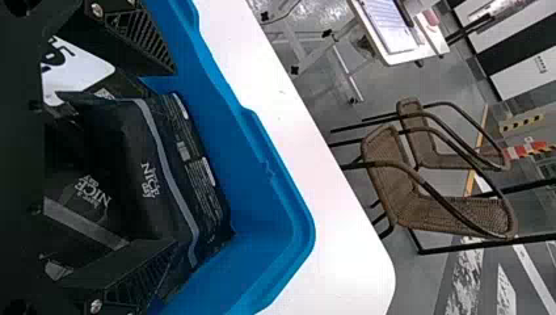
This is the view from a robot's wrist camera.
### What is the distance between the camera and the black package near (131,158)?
roughly 168 millimetres

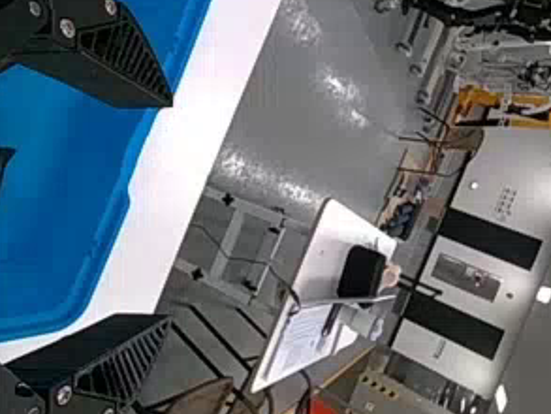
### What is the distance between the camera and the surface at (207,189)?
roughly 1438 millimetres

